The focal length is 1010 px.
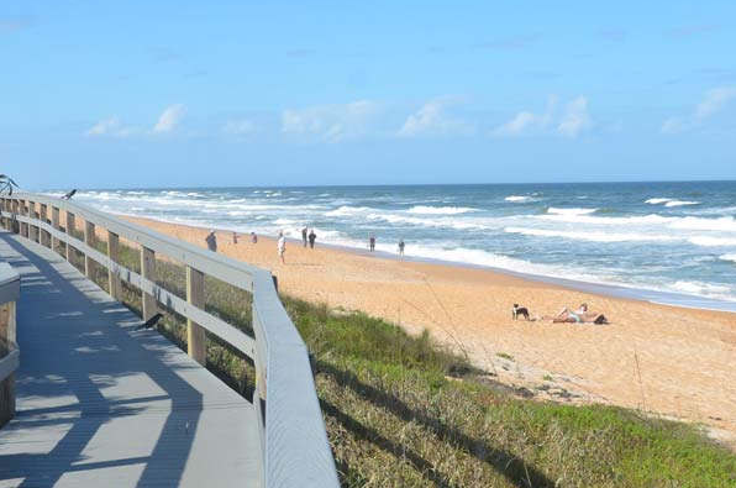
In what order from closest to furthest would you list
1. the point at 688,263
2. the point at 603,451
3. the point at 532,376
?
the point at 603,451 < the point at 532,376 < the point at 688,263

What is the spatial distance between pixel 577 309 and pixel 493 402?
54.1 ft

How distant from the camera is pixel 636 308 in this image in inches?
1027

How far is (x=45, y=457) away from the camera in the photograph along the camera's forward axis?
5.41m

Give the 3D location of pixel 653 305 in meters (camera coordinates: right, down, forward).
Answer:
(7.42, 1.63, 27.24)

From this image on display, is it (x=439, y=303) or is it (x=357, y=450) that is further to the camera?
(x=439, y=303)

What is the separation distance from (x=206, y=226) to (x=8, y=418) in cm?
5760

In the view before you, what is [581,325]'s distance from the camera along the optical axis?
2262 cm

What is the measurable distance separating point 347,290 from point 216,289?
14490 millimetres

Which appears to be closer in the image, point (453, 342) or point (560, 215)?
point (453, 342)

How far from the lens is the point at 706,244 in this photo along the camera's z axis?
4895 cm

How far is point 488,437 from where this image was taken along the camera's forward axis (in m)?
6.97

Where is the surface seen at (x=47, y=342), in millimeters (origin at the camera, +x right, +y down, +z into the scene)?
(-2840, 876, 8762)

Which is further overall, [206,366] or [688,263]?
[688,263]

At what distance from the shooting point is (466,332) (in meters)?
20.4

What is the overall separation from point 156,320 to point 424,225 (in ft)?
194

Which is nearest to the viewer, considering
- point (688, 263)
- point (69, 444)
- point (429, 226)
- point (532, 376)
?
point (69, 444)

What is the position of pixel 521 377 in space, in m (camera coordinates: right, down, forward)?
(2.23, 1.95, 15.01)

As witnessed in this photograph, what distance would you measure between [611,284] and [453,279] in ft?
16.9

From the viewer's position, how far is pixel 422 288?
29601 millimetres

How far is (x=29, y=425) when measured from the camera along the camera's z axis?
6.15 meters

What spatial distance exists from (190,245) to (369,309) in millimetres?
15057

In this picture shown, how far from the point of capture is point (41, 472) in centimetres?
515
